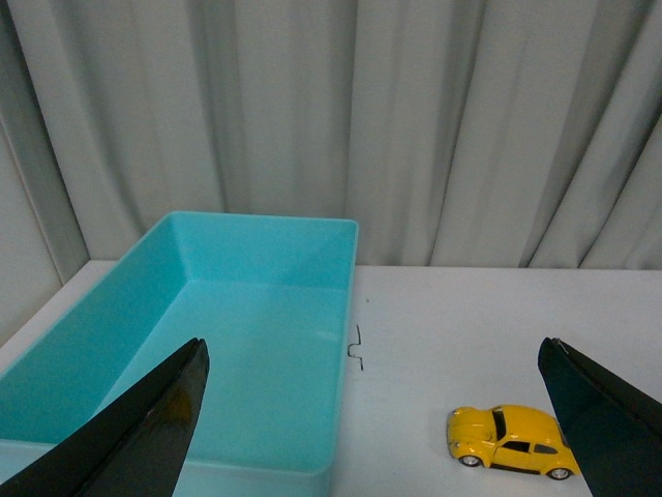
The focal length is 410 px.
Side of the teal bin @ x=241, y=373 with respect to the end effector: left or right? left
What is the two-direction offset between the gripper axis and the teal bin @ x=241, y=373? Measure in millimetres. left 99mm and down 246mm
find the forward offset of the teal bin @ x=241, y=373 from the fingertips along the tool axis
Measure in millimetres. 227mm
